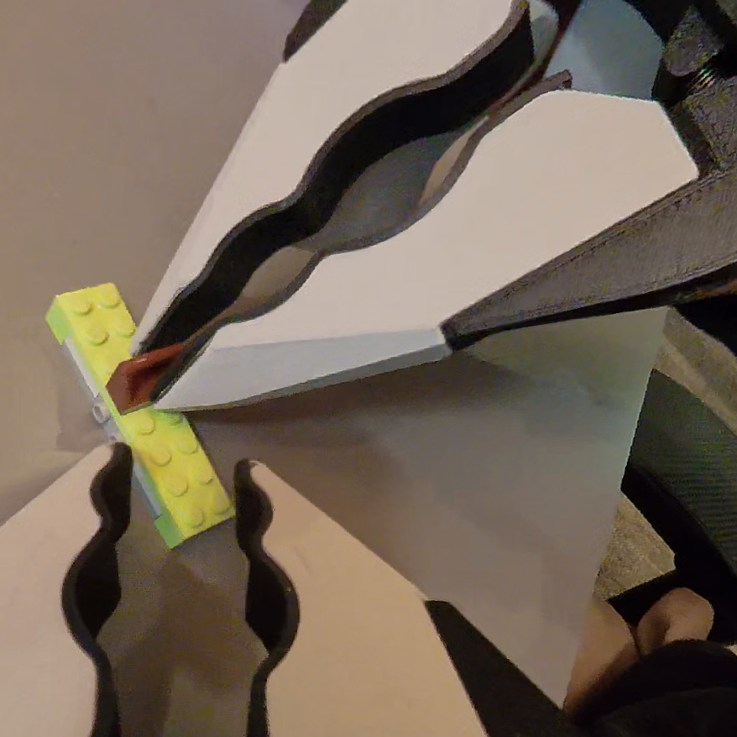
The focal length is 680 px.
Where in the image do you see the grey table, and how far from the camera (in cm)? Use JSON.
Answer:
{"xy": [1, 73], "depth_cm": 18.6}

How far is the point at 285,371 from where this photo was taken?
138 millimetres

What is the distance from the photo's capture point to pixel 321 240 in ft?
0.572

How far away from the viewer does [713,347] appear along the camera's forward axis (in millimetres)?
2352

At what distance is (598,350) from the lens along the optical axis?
0.331m

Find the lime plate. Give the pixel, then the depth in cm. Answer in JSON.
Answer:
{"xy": [148, 421], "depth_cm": 15.2}

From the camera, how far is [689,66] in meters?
0.128

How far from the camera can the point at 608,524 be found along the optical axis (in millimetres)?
277

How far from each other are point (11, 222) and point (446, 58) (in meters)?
0.104

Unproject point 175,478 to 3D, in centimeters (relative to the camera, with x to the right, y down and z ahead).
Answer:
(-4.6, 2.5, 15.1)

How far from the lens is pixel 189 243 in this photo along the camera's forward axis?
5.71 inches

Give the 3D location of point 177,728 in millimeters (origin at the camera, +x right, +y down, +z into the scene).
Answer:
(-41, 78, 130)

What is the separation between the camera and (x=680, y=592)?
0.386 m
